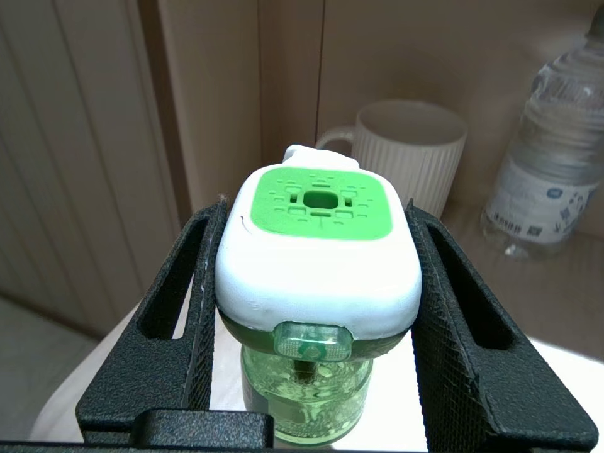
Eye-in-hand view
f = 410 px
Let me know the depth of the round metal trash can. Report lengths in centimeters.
No round metal trash can in view, so I can't say.
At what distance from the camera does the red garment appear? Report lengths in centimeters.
I can't answer that: there isn't a red garment in the photo.
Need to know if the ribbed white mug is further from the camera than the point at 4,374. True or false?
False
